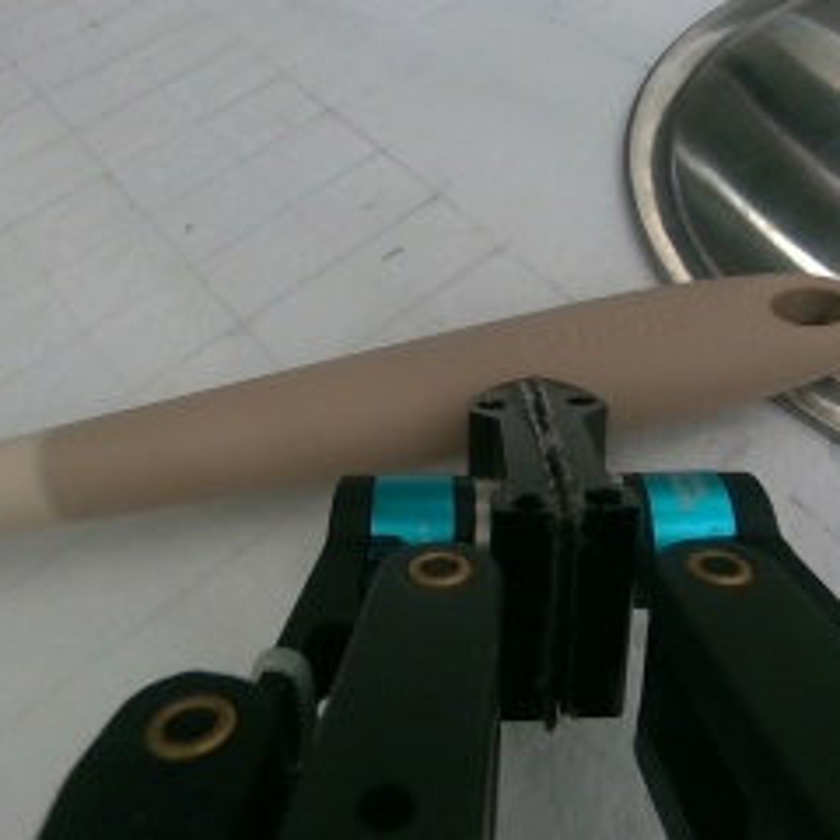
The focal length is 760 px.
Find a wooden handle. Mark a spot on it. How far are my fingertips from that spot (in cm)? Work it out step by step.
Where the fingertips would meet: at (511, 463), depth ≈ 11.2 cm
Wooden handle: at (694, 348), depth ≈ 9.9 cm
Ahead = object depth − fingertip depth = 9.9 − 11.2 = -1.3 cm
Right of the fingertips ≈ 2.3 cm
Down from the fingertips ≈ -1.6 cm
Total distance = √(ahead² + right² + down²) = √((-1.3)² + 2.3² + (-1.6)²) = 3.1 cm
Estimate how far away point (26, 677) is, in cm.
11.1
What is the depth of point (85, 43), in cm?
19.8
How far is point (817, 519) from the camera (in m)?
0.113
